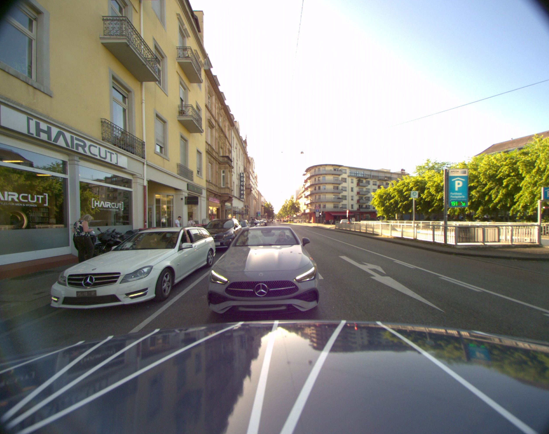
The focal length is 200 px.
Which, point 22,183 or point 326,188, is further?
point 326,188

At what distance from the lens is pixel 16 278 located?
16.9 ft

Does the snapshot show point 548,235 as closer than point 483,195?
Yes

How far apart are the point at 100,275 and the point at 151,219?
1132 cm

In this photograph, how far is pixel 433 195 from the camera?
80.8 ft

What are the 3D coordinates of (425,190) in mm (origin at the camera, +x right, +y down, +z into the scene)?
(20104, -3564, 26260)

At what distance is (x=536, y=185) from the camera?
13482 mm

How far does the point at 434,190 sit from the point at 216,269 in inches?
1167

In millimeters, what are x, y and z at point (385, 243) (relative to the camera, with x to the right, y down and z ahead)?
(7567, 1812, 13374)

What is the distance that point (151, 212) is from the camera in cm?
1346

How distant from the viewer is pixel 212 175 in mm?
21455

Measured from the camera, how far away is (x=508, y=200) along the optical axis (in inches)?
649

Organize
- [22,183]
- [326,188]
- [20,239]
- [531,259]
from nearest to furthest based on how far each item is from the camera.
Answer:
1. [20,239]
2. [531,259]
3. [22,183]
4. [326,188]

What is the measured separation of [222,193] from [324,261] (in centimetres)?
1870

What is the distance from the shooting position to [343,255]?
8839 mm

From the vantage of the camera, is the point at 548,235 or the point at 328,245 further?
the point at 548,235

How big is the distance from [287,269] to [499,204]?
24565mm

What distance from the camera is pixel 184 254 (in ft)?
15.7

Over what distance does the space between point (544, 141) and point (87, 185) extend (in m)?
28.4

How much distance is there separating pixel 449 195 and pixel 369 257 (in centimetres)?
591

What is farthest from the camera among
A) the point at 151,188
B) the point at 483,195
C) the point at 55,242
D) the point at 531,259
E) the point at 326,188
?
the point at 326,188

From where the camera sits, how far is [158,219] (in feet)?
51.5

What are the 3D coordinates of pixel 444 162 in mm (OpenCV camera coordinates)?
(34912, -11112, 40605)
